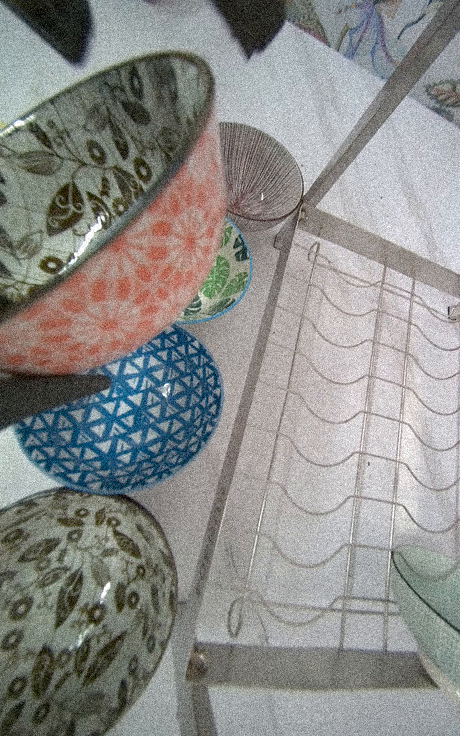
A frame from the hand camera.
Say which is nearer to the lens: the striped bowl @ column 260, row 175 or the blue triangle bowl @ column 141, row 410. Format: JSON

{"value": "blue triangle bowl"}

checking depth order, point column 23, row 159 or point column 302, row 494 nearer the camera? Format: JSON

{"value": "point column 23, row 159"}

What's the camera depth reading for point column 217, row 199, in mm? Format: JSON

{"value_mm": 70}

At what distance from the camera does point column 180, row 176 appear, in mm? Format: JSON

{"value_mm": 54}

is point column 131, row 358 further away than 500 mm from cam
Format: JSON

{"value": false}

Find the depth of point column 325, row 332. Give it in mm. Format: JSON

{"value_mm": 295}

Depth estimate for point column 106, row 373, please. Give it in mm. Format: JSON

{"value_mm": 206}

